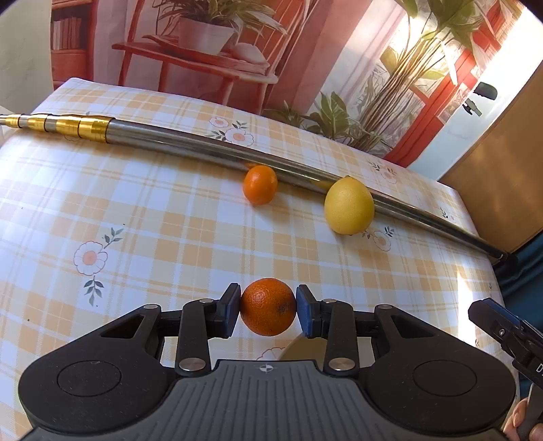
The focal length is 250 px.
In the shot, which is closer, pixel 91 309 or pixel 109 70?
pixel 91 309

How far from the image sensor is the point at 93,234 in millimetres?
182

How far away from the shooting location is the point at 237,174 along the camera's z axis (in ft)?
0.91

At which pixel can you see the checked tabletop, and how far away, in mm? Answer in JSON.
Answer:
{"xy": [169, 231], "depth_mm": 212}

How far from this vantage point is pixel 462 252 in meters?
0.37

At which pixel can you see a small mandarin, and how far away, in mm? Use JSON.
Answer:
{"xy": [259, 185], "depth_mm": 242}

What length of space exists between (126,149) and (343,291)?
27.8 centimetres

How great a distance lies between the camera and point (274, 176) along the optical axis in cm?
25.1

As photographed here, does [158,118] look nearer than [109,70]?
Yes

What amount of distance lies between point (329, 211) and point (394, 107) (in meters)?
0.53

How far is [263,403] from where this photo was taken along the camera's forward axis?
4.7 cm

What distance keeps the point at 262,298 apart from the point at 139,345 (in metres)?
0.08

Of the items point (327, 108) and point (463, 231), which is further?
point (327, 108)

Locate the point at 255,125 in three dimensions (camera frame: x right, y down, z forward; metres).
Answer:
(-0.017, -0.151, 0.348)

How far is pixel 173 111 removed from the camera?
1.010ft

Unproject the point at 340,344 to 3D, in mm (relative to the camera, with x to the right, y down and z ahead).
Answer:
(22, 35, 70)

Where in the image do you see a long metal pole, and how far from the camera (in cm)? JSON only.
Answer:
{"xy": [190, 147], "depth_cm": 24.9}

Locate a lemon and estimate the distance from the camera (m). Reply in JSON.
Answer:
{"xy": [349, 205], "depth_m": 0.247}

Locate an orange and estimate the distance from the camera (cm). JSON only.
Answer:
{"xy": [268, 307], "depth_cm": 12.9}

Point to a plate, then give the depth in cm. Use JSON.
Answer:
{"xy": [298, 349], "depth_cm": 17.0}

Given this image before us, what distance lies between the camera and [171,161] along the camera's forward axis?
0.26 meters

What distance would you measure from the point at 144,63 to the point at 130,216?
1.888 feet

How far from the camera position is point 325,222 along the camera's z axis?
0.936 ft
